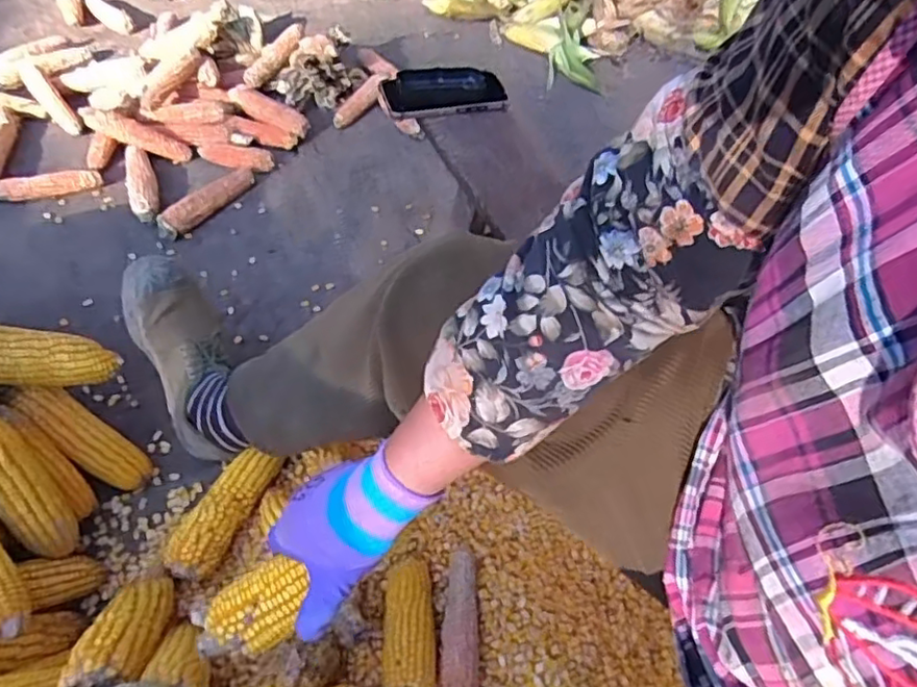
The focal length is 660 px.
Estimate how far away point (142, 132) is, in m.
1.118
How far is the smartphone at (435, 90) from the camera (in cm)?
84.5
